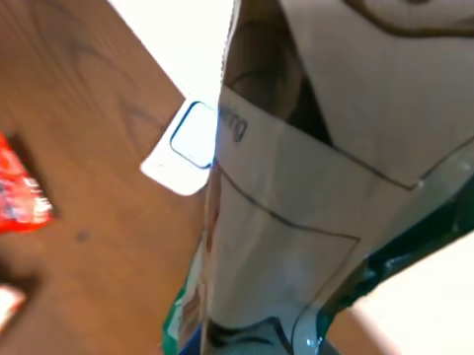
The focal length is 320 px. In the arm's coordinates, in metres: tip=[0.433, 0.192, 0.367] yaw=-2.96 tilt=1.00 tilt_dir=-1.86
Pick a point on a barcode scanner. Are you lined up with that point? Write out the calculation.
Barcode scanner: at (195, 137)
Going straight down, the gripper lands at: (67, 309)
Offset right in the picture ≈ 0.104 m
Offset up in the picture ≈ 0.229 m
Picture right, in the arm's axes = (cos(yaw), sin(yaw)) = (cos(-2.96), sin(-2.96)) = (-0.984, -0.181)
Picture up, in the arm's axes = (-sin(yaw), cos(yaw)) = (0.181, -0.984)
Move = offset right × picture right + offset up × picture up = 0.104 × (-0.984, -0.181) + 0.229 × (0.181, -0.984) = (-0.061, -0.244) m
New position = tip + move = (0.433, 0.192) + (-0.061, -0.244) = (0.372, -0.052) m
Length of the move = √((-0.061)² + (-0.244)²) = 0.252 m
Lined up (within 0.02 m)? 0.252 ≥ 0.02, so no
